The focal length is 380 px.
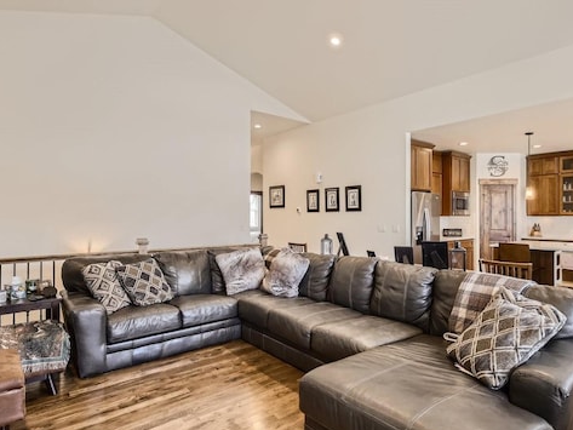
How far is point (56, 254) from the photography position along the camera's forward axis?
4.86 m

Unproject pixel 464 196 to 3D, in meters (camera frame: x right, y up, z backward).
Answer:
(3.64, 0.37, -7.31)

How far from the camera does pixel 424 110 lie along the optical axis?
492 centimetres

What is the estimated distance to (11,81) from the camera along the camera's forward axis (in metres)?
4.73

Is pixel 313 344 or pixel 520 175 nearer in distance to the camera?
pixel 313 344

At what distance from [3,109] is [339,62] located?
4.03 m

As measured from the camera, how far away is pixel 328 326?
2809mm

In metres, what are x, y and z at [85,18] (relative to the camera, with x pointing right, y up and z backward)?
(-2.51, 2.48, -5.07)

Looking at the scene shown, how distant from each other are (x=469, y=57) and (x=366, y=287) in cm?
290

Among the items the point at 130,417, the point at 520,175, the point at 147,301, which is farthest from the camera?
the point at 520,175

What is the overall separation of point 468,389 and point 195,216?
476 centimetres

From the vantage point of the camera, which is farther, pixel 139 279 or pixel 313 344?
pixel 139 279

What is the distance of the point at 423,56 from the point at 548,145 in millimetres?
3814

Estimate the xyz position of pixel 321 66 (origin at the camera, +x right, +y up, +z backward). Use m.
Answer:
(0.50, 2.05, -5.17)

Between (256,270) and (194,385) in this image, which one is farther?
(256,270)

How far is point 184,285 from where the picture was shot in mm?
4183

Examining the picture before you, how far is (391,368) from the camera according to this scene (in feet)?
6.46

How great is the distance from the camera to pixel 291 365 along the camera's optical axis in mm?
3208

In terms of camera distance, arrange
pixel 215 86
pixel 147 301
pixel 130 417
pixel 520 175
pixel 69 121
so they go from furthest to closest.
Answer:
pixel 520 175
pixel 215 86
pixel 69 121
pixel 147 301
pixel 130 417

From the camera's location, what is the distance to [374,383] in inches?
71.1

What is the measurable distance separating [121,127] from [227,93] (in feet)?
5.43

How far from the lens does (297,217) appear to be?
7220mm

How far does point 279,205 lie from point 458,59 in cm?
440
